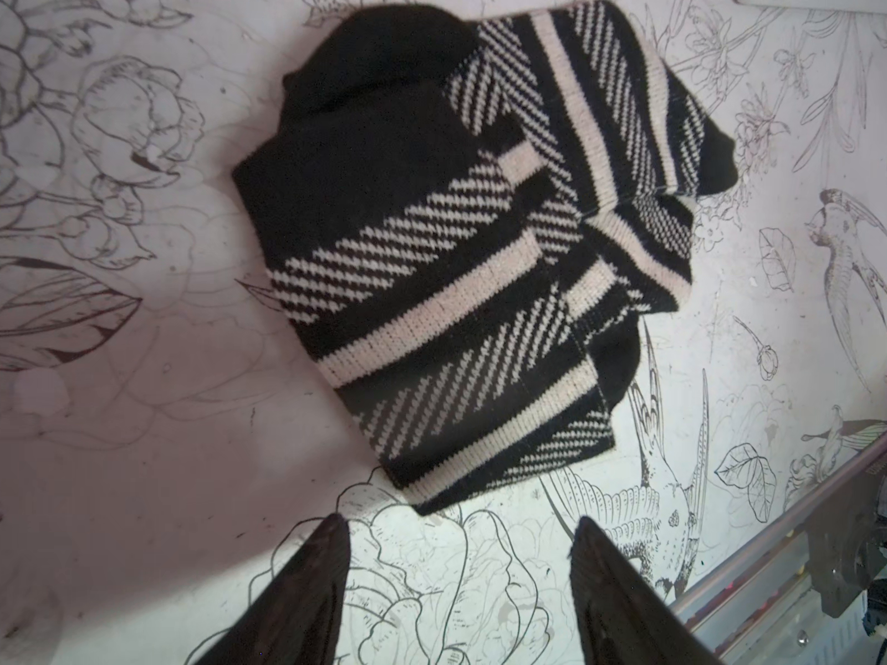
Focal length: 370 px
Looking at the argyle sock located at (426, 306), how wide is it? 2.9 inches
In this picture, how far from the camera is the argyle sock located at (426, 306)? 4.3 inches
